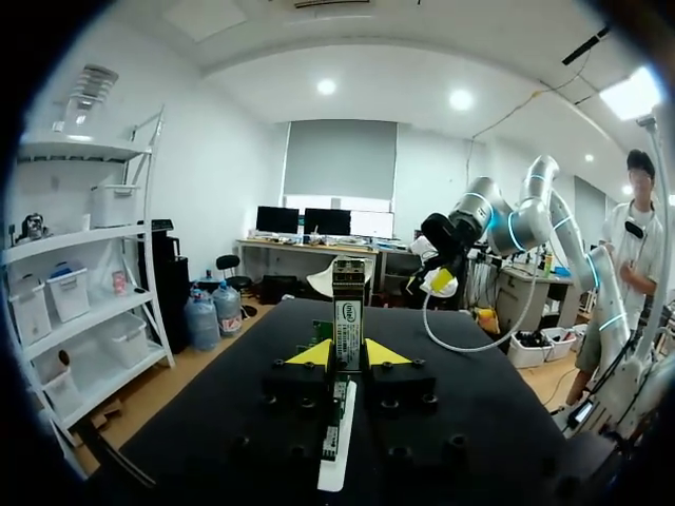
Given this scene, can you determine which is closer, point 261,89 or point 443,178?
point 261,89

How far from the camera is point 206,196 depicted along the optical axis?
75.73 inches

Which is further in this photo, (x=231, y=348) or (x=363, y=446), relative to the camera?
(x=231, y=348)

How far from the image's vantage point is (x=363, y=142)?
2.90 meters

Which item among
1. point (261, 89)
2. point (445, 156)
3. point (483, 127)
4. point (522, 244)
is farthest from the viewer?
point (445, 156)

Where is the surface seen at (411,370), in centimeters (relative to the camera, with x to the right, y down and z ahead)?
(2.6, 4.6, 7.9)

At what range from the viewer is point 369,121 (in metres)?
2.83

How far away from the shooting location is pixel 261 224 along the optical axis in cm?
292.9

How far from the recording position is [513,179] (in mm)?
2481

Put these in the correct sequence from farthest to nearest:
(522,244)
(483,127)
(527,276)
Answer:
1. (483,127)
2. (527,276)
3. (522,244)

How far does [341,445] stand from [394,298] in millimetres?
2441

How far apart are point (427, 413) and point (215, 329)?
6.016ft

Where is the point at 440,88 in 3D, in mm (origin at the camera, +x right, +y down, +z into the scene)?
(950, -1740, 1630)

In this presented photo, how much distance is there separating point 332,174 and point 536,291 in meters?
2.92

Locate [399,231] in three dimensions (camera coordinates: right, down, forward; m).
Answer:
(0.719, -0.368, 3.025)

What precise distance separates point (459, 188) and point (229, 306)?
3.17 meters

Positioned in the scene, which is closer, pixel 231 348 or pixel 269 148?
pixel 231 348

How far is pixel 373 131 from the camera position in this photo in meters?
2.85

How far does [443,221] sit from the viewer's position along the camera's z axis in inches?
16.38

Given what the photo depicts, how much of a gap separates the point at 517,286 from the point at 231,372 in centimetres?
210.3

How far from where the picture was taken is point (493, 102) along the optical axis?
5.119 feet

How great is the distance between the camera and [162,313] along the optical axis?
3.728 ft

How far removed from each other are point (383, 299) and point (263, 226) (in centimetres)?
189.3
